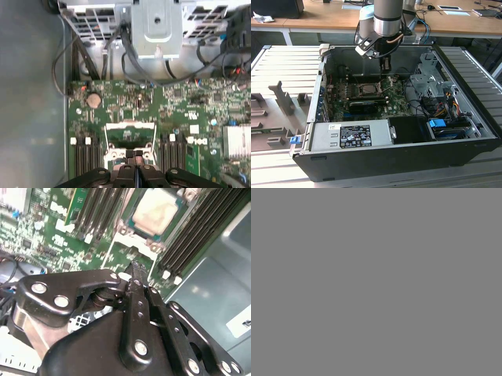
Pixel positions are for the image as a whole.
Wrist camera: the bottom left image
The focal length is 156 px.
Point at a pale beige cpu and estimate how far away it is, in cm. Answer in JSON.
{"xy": [155, 211], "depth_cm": 17.9}
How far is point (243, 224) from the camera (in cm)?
18.1
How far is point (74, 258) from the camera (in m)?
0.22
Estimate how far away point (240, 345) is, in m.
0.13
